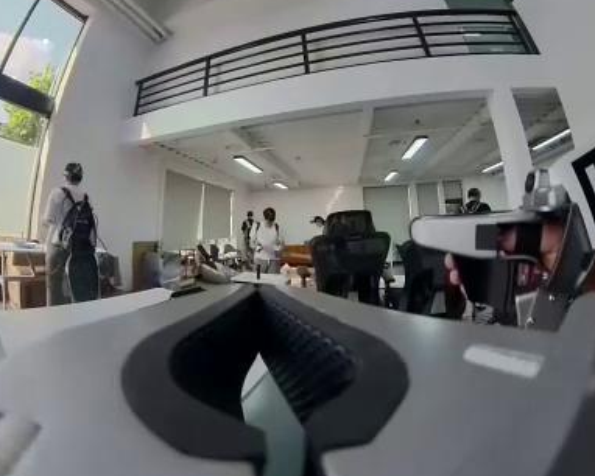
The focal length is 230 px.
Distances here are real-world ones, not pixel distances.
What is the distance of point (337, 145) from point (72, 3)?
17.918 ft

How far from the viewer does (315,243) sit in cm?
155.9

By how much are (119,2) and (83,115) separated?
2213 mm

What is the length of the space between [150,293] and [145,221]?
3.683m

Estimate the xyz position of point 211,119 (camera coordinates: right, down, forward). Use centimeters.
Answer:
(-111.1, -151.9, 263.3)

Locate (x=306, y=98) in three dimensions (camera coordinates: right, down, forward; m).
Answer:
(0.138, -1.568, 2.377)

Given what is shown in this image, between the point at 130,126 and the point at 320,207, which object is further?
the point at 320,207

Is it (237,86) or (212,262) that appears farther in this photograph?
(212,262)

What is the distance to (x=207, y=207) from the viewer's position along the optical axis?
242.50 inches

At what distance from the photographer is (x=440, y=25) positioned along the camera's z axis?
6.987 ft

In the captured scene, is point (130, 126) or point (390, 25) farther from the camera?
point (130, 126)

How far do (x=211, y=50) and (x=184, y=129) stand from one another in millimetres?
1560

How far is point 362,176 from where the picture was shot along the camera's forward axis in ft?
21.542

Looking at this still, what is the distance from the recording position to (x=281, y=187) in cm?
670.5

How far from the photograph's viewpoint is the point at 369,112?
272.0cm

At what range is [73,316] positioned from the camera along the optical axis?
1.921ft

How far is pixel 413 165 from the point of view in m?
6.018

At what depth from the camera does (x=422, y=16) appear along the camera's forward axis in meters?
2.119

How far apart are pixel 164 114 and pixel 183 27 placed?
210.1 cm

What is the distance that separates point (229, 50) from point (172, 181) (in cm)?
311.3

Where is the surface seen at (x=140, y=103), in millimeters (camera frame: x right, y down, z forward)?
(-2797, -2305, 3152)
